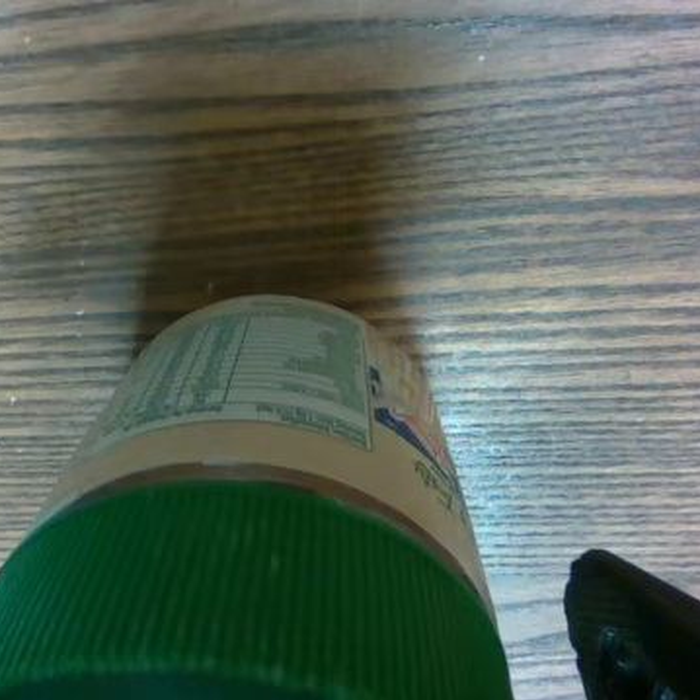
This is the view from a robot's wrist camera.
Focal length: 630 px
When the lid is dragged toward the photo's centre, which side of it leads, right or left?
right

Taking max over x of the image's centre point and the lid, which would be picked, the centre or the object?
the centre

